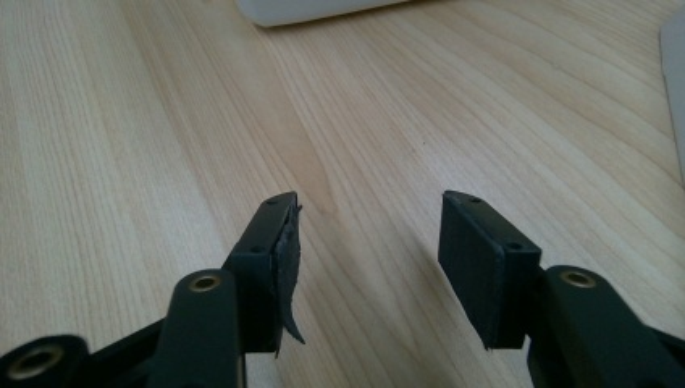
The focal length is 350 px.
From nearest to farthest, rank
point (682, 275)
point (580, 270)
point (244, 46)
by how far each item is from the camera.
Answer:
point (580, 270) < point (682, 275) < point (244, 46)

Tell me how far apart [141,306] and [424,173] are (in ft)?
0.349

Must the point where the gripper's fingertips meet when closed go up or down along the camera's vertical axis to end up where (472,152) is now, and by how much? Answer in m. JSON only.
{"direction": "up", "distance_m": 0.022}

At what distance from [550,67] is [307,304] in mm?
136

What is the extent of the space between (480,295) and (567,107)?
0.335ft

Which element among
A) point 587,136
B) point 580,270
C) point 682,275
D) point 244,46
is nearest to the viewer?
point 580,270

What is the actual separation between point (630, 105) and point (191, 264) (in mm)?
173

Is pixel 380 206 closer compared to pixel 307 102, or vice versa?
pixel 380 206

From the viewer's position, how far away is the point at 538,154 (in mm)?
128

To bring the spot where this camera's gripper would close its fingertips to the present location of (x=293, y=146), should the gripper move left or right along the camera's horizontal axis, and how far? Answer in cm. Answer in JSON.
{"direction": "left", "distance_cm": 2.8}

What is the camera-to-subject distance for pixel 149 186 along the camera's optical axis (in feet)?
0.443

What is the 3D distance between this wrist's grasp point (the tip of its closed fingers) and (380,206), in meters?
0.012

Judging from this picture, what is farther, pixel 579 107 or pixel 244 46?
pixel 244 46

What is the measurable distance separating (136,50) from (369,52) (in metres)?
0.113

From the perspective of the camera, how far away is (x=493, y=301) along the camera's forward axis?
6.8cm

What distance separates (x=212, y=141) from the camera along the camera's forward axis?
0.142m

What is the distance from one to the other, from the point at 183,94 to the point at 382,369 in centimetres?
13.6

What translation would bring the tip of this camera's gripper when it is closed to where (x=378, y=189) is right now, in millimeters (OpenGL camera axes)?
(4, 8, -14)

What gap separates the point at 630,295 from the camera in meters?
0.104

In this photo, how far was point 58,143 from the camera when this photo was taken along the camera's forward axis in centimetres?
14.9

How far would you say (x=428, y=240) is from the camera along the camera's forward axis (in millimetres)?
117

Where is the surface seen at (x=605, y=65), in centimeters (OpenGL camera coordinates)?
(10.8, 5.3, -14.3)

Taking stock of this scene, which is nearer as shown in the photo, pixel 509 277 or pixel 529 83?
pixel 509 277

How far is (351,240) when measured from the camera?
0.119m

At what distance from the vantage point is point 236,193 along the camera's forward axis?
131mm

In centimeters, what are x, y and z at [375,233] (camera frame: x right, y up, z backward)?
(1.1, -1.4, -11.9)

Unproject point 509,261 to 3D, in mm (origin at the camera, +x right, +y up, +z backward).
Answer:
(31, -13, -65)
